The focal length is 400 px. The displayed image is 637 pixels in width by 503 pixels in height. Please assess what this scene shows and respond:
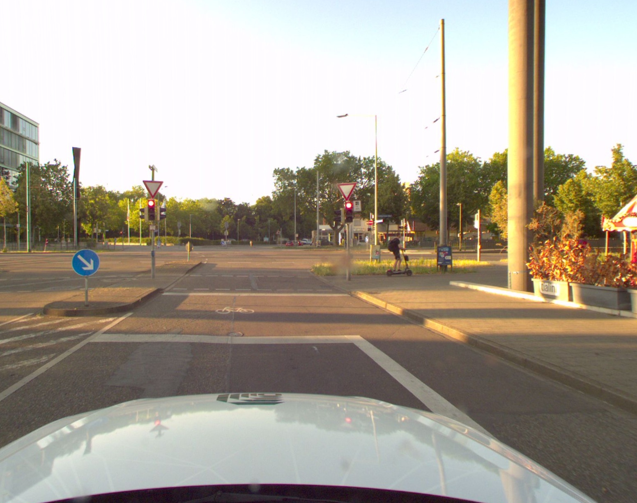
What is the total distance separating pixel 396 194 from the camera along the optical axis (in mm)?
63185

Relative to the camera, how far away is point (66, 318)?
24.0 feet

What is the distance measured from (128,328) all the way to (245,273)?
11.7 meters

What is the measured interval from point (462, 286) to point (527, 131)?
467 cm

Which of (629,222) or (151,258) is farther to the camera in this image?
(151,258)

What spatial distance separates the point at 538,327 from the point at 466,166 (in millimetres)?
72315

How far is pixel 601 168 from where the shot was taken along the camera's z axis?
28.1 m

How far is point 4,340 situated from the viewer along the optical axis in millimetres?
5408

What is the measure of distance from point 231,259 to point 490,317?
894 inches

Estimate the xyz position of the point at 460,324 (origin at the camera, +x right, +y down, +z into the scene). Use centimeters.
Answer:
(228, 120, 732)

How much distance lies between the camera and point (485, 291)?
12.1 meters

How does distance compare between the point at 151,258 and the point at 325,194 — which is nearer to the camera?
the point at 151,258

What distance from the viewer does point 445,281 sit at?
599 inches

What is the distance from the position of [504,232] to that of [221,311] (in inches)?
366

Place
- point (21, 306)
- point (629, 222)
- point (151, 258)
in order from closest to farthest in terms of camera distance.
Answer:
1. point (21, 306)
2. point (629, 222)
3. point (151, 258)

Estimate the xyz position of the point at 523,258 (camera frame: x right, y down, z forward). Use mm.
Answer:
(5466, 168, 12341)

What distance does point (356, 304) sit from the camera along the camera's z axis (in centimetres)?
1011

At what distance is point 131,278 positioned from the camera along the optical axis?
15092mm

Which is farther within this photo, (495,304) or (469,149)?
(469,149)

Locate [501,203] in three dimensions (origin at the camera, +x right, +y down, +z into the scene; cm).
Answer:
(527, -145, 1318)

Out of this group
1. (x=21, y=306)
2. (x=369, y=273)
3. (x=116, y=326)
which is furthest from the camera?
(x=369, y=273)

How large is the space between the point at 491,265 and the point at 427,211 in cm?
4666

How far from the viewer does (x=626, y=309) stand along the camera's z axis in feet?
28.0
